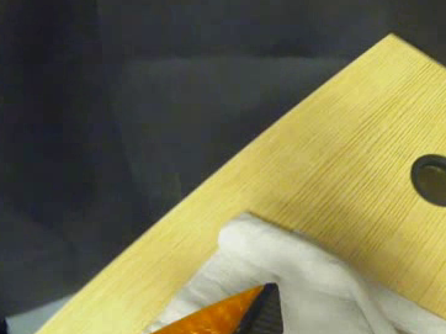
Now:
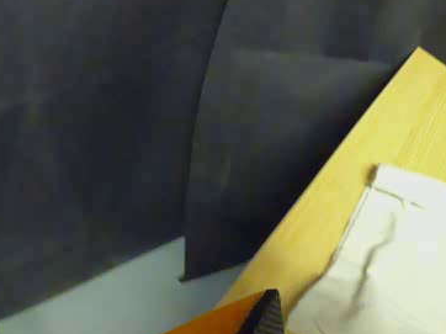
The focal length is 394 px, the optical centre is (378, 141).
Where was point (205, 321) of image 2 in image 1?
on the gripper
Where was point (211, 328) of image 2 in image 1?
on the gripper
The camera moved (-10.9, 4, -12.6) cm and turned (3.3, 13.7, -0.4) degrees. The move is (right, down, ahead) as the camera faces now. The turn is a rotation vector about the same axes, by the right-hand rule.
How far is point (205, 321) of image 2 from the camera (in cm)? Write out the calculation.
Match in image 1: it moves with the camera, so can't triangulate
Depth ≈ 10.9 cm
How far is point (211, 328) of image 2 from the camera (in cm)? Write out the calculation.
Match in image 1: it moves with the camera, so can't triangulate
Depth ≈ 10.5 cm
